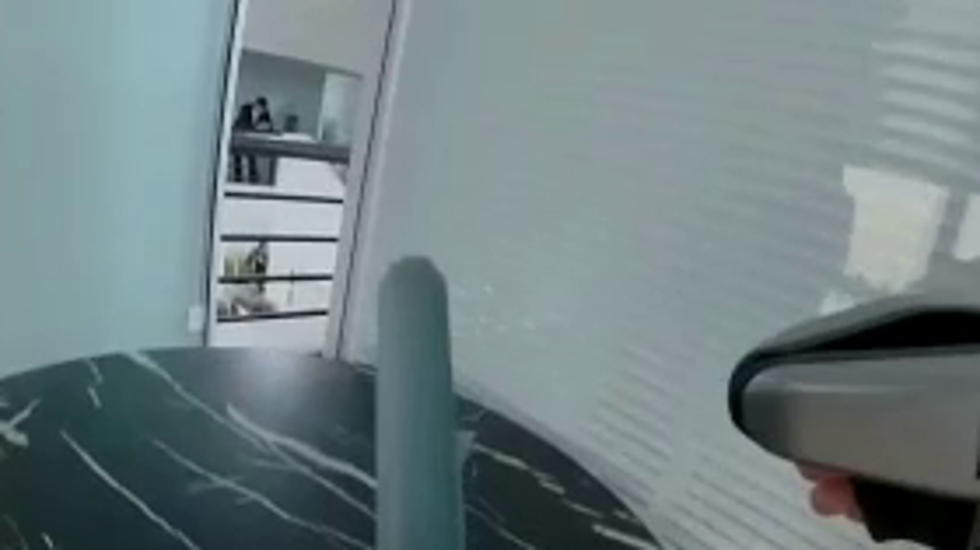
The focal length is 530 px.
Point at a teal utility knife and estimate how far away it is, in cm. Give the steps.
Position in the image: (411, 488)
Endpoints: (376, 530), (463, 530)
Size in the image = 463 - 376 = 87 px
Actual size ~ 1.8 cm
Depth = focal length * actual size / size in the image = 530 * 1.8 / 87 = 11.0 cm
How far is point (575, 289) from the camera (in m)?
0.629
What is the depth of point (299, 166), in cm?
223.7
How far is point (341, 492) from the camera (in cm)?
48.9
